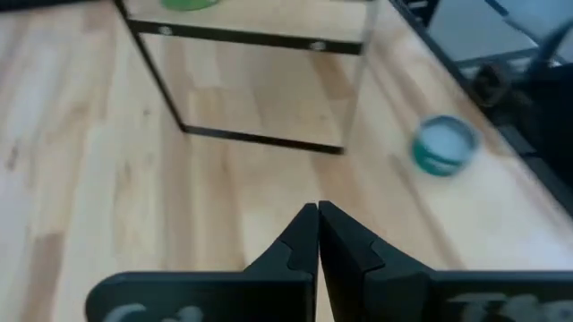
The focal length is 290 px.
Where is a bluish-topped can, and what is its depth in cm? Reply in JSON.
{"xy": [446, 141], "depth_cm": 31.2}
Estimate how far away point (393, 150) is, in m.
0.34
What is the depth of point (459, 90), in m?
0.40
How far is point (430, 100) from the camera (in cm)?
38.6
